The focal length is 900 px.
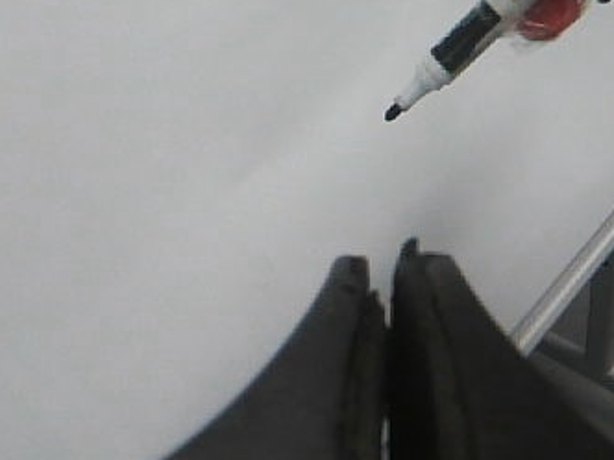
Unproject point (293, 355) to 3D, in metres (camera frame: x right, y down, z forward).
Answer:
(-0.001, 0.013, 0.097)

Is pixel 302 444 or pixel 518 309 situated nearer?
pixel 302 444

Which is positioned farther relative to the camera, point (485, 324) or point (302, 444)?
point (485, 324)

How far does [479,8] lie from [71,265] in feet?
0.64

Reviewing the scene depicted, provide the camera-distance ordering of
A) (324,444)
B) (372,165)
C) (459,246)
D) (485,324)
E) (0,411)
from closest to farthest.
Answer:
1. (324,444)
2. (485,324)
3. (0,411)
4. (372,165)
5. (459,246)

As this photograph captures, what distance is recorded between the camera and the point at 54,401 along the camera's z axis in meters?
0.38

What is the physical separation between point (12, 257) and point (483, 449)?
0.32 meters

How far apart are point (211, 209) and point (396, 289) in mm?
304

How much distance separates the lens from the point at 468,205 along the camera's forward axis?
1.652 ft

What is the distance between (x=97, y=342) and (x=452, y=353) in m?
0.31

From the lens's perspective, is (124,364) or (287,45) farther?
(287,45)

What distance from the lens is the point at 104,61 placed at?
393 mm

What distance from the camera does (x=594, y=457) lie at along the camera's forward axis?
75 mm

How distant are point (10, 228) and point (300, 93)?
148mm

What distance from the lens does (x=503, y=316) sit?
1.707 feet

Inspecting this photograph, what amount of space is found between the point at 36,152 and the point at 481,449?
12.96 inches

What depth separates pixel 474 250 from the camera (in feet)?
1.66

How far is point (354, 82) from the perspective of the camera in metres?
0.46

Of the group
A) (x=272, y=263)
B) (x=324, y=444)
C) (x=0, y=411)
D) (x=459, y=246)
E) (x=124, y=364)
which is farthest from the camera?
(x=459, y=246)

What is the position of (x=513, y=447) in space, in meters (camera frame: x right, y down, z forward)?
(0.017, 0.018, 0.076)

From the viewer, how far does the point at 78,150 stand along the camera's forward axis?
1.267 feet

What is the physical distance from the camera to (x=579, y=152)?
0.56 meters

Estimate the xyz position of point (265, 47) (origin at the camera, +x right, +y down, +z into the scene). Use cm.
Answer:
(-2.1, -8.8, 43.5)
